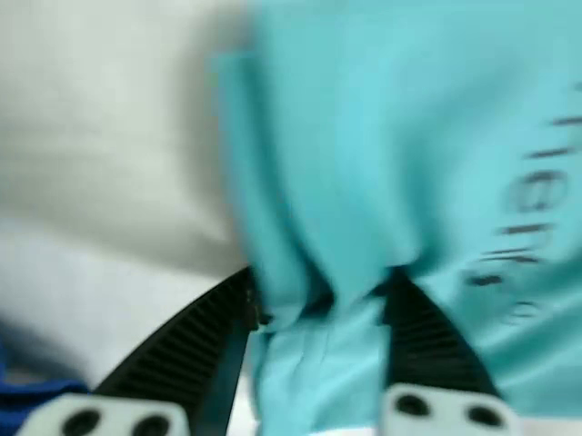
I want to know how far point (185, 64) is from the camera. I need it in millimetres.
Point (185, 64) sits about 85 millimetres away.

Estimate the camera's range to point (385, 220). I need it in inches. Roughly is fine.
Around 4 inches.

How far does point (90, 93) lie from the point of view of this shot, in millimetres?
I'd estimate 87 millimetres.

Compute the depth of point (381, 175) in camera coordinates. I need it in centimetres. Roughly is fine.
The depth is 10 centimetres.

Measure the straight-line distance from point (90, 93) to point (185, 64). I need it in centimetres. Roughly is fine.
It's about 2 centimetres.

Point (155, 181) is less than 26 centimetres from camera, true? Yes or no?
yes

